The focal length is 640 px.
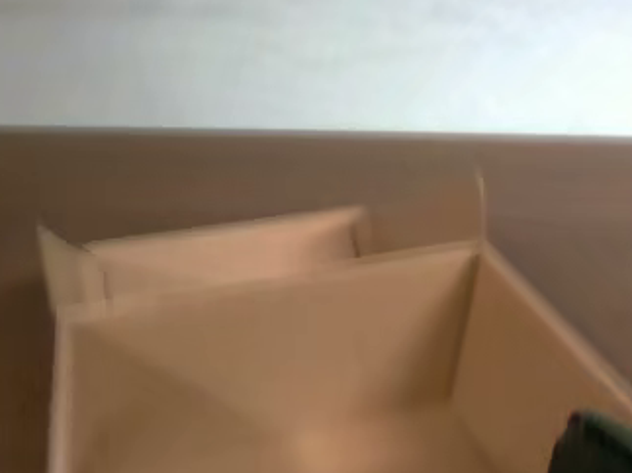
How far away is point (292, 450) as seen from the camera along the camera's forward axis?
0.32m

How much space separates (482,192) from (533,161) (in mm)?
100

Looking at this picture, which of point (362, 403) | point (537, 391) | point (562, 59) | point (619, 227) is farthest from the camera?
point (562, 59)

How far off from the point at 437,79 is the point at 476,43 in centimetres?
4.6

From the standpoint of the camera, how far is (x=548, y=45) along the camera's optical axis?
58.5 centimetres

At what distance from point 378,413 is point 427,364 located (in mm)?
38

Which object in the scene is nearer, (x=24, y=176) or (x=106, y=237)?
(x=106, y=237)

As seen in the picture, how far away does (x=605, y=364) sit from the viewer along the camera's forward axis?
37.8 cm

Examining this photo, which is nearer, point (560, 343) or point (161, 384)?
point (560, 343)

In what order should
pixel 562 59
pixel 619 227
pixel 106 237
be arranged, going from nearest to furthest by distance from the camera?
1. pixel 106 237
2. pixel 619 227
3. pixel 562 59

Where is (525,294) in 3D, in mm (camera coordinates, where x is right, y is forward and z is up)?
(86, 272, -24)

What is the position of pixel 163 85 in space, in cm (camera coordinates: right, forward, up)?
(-15.1, 61.0, 14.9)

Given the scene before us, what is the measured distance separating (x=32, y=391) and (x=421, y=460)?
8.34 inches

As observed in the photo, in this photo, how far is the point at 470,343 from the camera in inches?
12.63

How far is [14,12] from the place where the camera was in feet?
1.88

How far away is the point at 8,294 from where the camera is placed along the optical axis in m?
0.41

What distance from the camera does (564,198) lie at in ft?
1.75

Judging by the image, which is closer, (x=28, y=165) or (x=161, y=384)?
(x=161, y=384)

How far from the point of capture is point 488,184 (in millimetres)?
552

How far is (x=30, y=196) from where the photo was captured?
0.52 meters

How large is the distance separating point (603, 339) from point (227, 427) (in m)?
0.23

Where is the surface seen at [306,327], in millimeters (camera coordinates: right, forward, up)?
(-5, 292, -41)

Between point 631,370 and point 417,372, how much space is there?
0.13 meters
